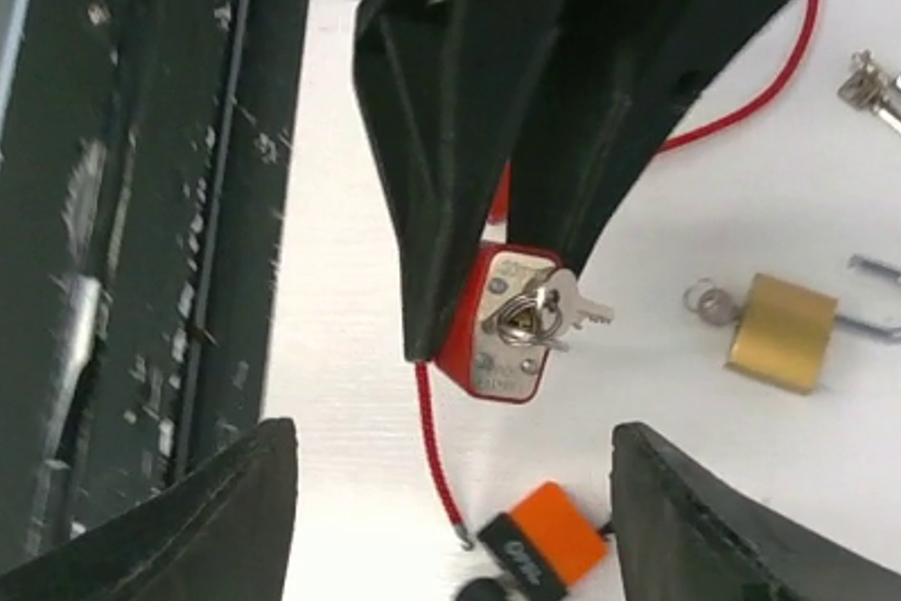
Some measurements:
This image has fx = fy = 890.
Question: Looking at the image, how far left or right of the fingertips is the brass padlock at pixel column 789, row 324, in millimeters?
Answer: Roughly 154 millimeters to the right.

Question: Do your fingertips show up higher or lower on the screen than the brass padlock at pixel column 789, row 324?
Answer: The fingertips are lower in the image.

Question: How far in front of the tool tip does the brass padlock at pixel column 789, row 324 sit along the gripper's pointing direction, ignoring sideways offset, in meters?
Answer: Still 0.186 meters.

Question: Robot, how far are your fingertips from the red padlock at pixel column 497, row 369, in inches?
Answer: 1.6 inches away.

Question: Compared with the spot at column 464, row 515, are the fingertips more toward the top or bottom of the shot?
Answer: The fingertips are closer to the top edge than the spot at column 464, row 515.

